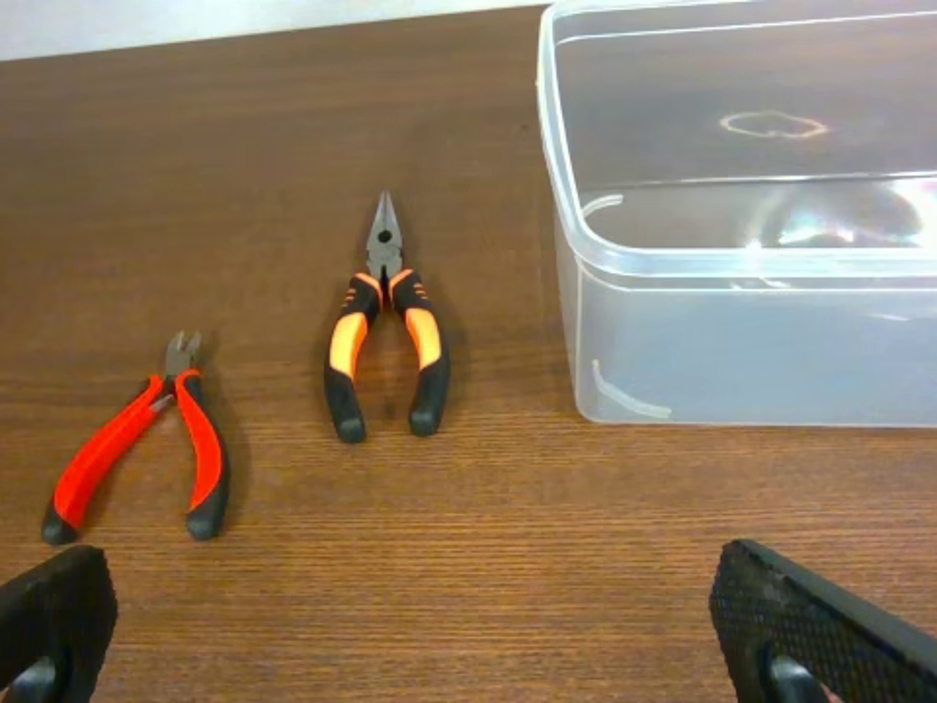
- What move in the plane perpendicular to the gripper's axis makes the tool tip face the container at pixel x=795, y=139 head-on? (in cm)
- right by 19 cm and up by 3 cm
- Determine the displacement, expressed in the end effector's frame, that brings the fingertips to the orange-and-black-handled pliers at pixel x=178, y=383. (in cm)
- left by 11 cm, down by 6 cm and forward by 18 cm
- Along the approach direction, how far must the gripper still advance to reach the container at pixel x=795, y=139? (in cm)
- 26 cm
